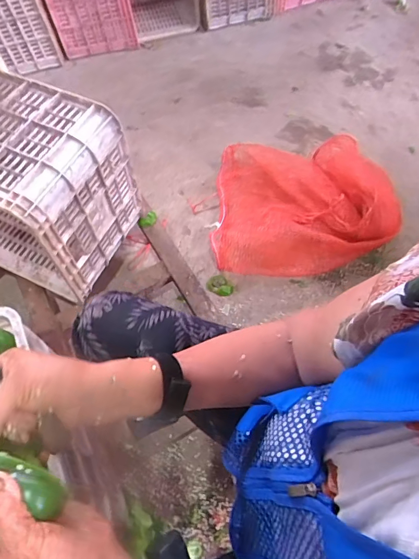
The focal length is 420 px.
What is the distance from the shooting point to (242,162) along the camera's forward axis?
1.116 m

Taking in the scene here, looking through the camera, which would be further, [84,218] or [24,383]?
[84,218]

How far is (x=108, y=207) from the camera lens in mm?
876

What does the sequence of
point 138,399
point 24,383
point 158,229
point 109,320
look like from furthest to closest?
point 158,229
point 109,320
point 138,399
point 24,383

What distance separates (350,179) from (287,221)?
17.9cm

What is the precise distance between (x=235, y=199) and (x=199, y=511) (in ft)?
2.394

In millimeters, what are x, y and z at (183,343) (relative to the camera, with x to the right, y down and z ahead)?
(-34, 83, 544)

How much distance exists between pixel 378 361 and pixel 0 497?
0.273 m

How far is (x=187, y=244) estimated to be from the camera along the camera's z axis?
1.109 meters

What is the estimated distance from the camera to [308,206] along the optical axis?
1.023 meters

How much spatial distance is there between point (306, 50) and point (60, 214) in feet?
2.753

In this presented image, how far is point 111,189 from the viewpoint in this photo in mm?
896

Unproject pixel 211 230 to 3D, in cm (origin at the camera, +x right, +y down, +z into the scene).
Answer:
(0.5, -12.6, 108.0)

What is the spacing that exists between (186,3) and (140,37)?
0.541 feet

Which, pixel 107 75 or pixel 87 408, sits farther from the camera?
pixel 107 75

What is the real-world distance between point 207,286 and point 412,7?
90.9cm

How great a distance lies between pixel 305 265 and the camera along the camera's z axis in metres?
1.013

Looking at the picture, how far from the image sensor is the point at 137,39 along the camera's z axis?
49.50 inches

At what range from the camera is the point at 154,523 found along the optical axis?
790mm

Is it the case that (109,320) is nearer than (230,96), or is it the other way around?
(109,320)

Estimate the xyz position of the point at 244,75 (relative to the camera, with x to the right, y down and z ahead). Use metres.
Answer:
(0.101, -0.594, 1.217)

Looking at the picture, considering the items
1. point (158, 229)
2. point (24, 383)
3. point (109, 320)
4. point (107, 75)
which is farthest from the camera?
point (107, 75)

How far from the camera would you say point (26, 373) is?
0.367 meters
